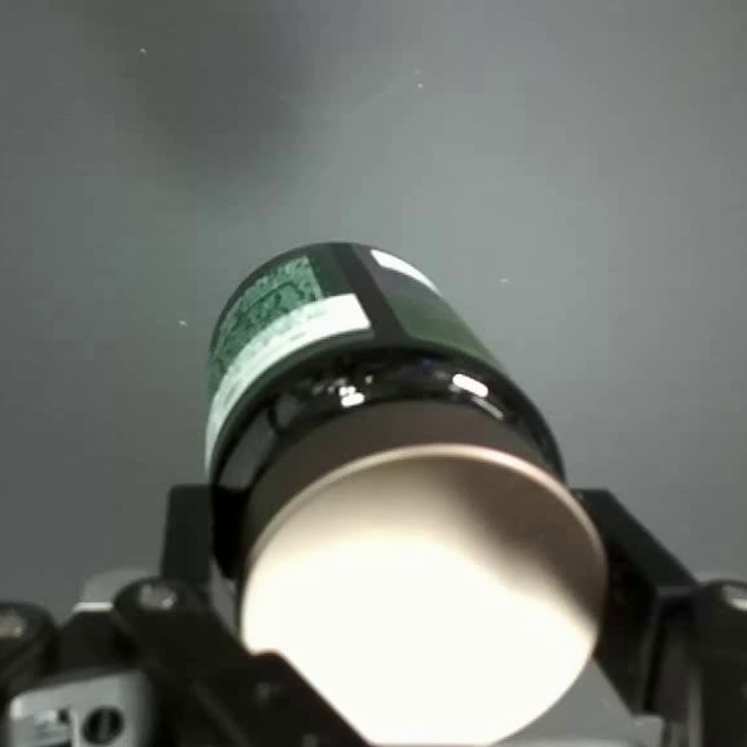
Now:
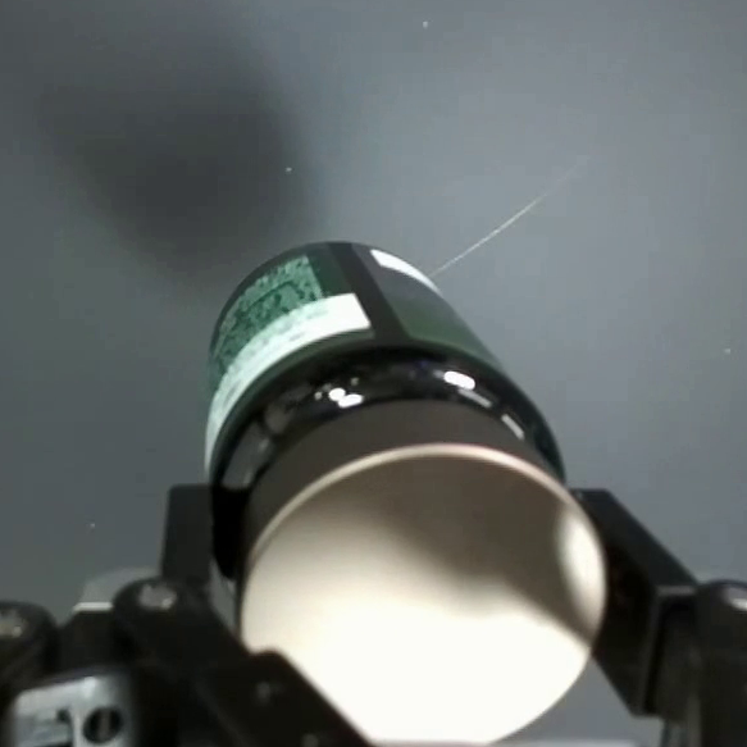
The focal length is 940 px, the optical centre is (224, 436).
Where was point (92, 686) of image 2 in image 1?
moved
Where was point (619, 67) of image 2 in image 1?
[434, 5]
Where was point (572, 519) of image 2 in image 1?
moved
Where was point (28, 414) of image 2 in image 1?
out of view
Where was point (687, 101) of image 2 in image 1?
[489, 46]
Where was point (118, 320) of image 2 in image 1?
out of view
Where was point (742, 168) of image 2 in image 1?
[531, 114]
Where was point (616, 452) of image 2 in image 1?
hidden
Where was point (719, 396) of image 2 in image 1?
[497, 317]
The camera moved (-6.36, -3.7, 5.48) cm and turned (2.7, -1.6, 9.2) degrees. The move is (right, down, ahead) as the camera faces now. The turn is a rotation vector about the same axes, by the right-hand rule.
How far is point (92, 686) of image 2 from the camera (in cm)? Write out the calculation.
Same point in image 1: it moved, so can't triangulate
Depth ≈ 11.4 cm
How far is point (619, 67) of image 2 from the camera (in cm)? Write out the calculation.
Same point in image 1: (434, 5)
Lens distortion: small
Without the rotation = (434, 5) rotated by (-2.7, 1.6, -9.2) degrees = (390, 26)
Shift in x = 390 - 619 = -229 px
Pixels from centre = 390 - 224 = 166 px
Depth = (focal length × move right - pixels from centre × move ahead) / shift = (940 × (-6.36) - 166 × 5.48) / (-229) = (-5978.4 - 909.68) / (-229) = -6888.08 / (-229) = 30.1 cm
